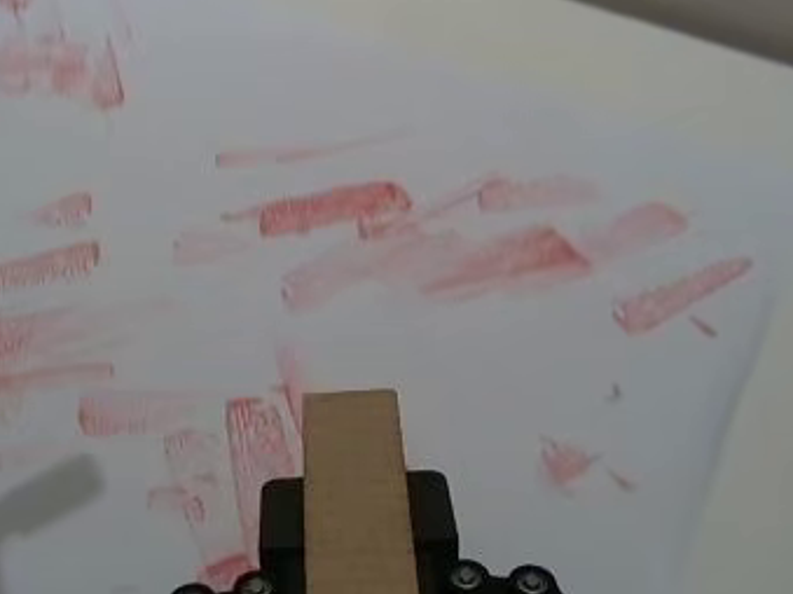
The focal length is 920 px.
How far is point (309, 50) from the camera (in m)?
0.290
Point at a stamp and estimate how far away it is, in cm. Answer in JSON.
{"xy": [354, 503], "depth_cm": 15.8}
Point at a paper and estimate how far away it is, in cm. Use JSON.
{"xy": [520, 363], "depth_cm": 21.9}
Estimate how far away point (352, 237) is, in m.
0.246
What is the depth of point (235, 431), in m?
0.216
